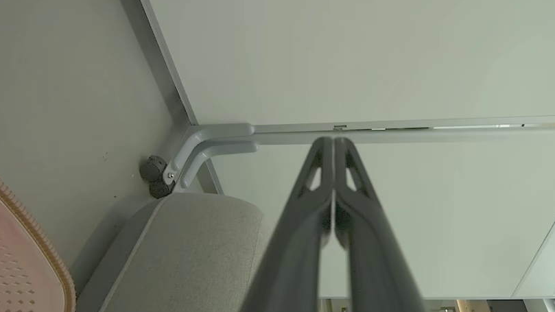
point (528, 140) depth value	86.0 centimetres
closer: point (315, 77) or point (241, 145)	point (315, 77)
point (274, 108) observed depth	92.0 centimetres
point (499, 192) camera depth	101.2 centimetres
